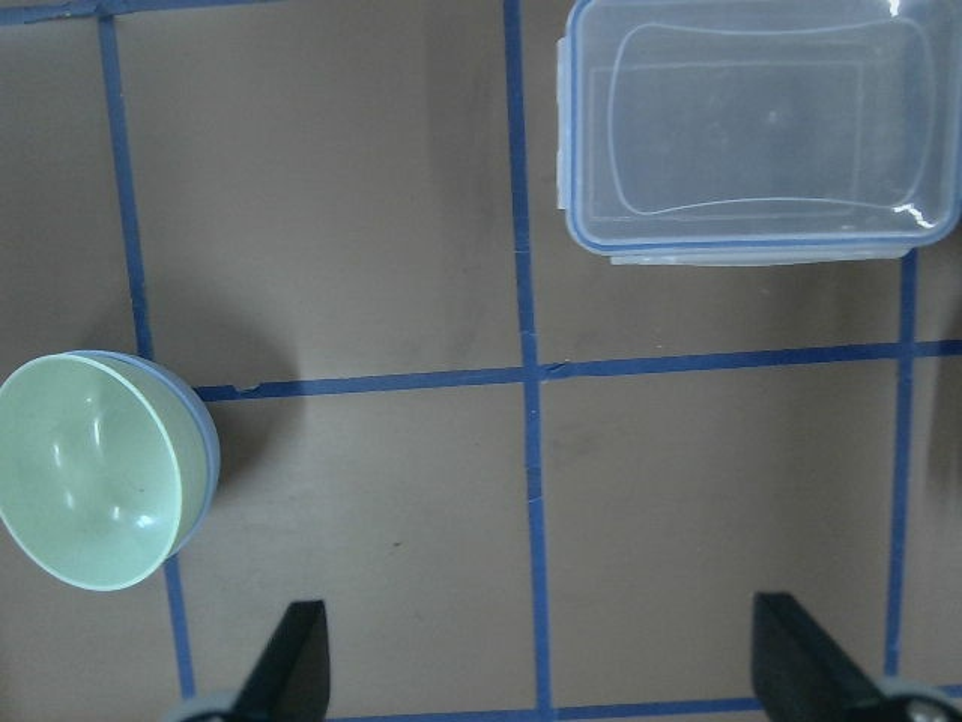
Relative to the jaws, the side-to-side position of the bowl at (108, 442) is 0.259 m to the left.
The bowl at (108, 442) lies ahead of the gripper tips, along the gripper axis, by 0.295 m.
